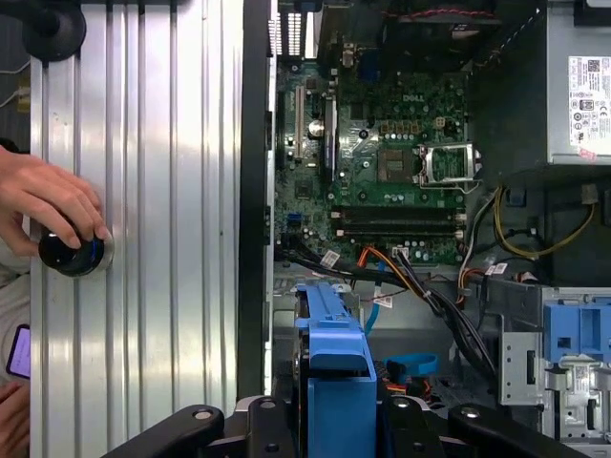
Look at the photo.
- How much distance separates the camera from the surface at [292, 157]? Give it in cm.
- 45.2 cm
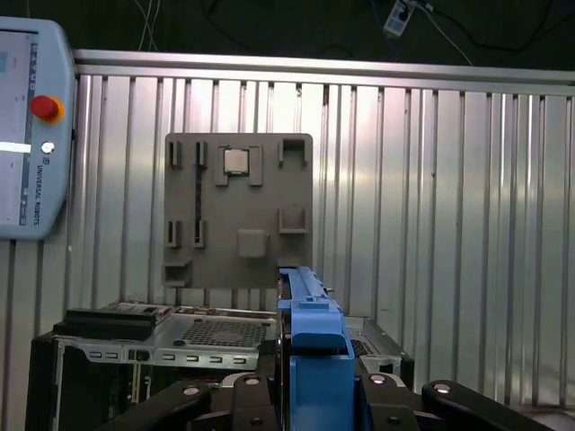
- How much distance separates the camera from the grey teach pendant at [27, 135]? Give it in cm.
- 47.5 cm
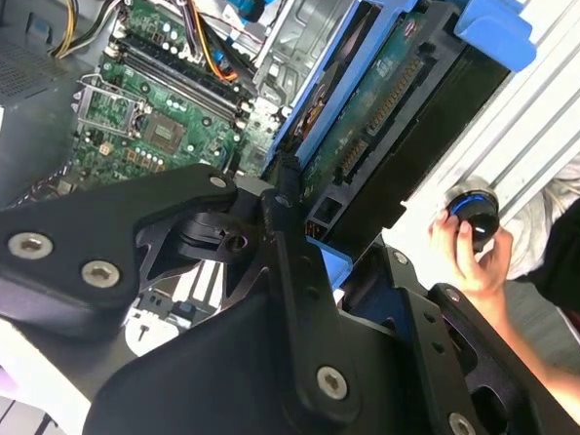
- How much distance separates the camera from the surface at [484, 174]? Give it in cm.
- 48.3 cm
